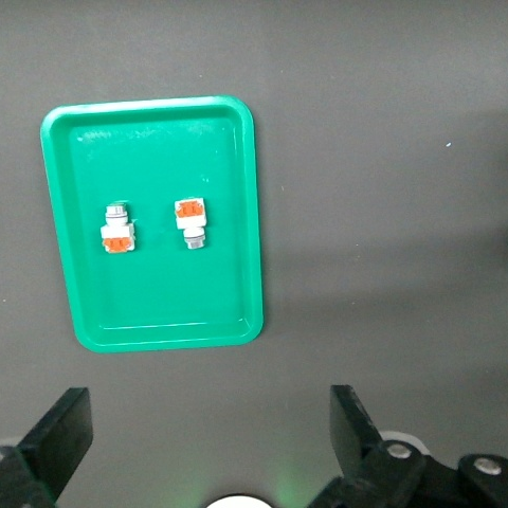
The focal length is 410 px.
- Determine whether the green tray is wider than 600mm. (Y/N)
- N
